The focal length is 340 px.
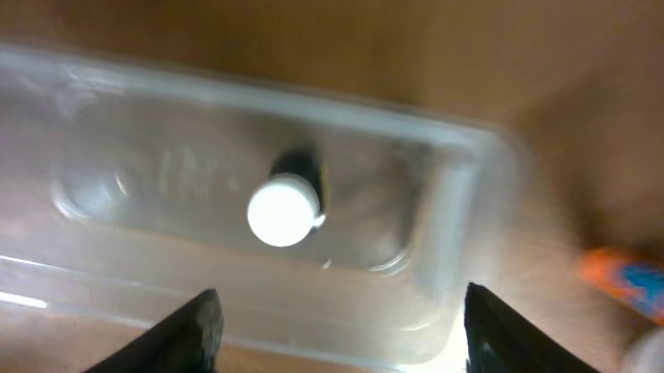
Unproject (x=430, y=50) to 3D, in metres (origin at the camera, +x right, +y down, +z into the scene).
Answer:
(0.072, -0.096, 0.238)

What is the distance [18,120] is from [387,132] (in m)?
0.284

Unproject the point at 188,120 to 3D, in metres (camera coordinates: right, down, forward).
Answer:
(-0.106, -0.049, 0.253)

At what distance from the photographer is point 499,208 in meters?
0.257

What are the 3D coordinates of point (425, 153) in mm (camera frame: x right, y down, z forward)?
(72, -23, 252)

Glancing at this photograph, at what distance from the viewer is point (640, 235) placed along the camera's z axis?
25.7 cm

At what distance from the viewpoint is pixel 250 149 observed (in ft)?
0.838

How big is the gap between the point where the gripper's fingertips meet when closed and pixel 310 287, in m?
0.187

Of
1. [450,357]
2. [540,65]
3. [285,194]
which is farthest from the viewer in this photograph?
[450,357]

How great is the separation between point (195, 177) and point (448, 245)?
8.05 inches

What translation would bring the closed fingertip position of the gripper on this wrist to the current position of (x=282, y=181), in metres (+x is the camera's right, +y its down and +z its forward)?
(-0.019, -0.036, 0.046)

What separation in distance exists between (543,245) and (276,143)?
0.727 feet

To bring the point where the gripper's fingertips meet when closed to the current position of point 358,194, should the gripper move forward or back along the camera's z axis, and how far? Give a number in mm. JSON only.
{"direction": "forward", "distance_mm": 164}

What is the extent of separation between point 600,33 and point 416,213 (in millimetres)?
179

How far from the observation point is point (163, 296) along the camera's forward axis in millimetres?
281

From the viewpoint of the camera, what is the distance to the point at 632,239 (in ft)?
0.847

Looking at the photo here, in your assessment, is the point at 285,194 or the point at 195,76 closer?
the point at 285,194

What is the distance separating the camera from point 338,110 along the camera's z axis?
0.248 m

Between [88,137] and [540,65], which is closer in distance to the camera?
[540,65]

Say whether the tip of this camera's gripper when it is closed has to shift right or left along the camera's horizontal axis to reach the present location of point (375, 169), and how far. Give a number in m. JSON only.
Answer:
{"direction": "right", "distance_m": 0.035}

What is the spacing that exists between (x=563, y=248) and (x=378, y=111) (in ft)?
0.594

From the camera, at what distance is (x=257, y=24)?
0.785ft

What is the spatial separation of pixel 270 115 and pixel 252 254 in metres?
0.111

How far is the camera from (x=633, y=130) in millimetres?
244

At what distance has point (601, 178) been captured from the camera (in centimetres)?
25.1

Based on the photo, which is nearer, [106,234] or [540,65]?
[540,65]

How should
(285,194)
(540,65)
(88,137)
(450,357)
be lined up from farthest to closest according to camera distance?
(450,357) → (88,137) → (540,65) → (285,194)
